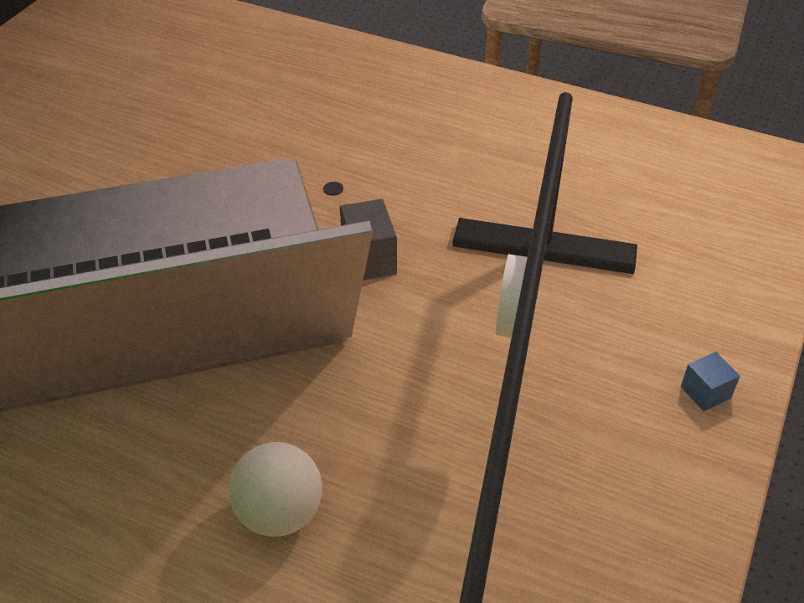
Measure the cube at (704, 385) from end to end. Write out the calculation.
True span: about 3.8 cm
Endpoints: (691, 398), (728, 364)
Apparent span = sqrt((728 - 691)^2 + (398 - 364)^2) = 50 px
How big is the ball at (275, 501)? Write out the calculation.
True span: about 6.1 cm
Endpoints: (275, 442), (275, 536)
Apparent span = 536 - 442 = 94 px
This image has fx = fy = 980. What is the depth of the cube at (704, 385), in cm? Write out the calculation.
Distance = focal length * true span / apparent span = 980 * 3.8 / 50 = 74.5 cm
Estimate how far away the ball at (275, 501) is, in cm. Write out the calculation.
Distance = focal length * true span / apparent span = 980 * 6.1 / 94 = 63.6 cm
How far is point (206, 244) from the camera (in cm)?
86.1
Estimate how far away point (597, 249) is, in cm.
85.6
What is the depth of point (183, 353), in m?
0.728
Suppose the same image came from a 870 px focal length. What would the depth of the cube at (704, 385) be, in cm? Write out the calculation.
Distance = focal length * true span / apparent span = 870 * 3.8 / 50 = 66.1 cm
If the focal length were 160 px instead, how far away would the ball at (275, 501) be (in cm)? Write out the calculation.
Distance = focal length * true span / apparent span = 160 * 6.1 / 94 = 10.4 cm
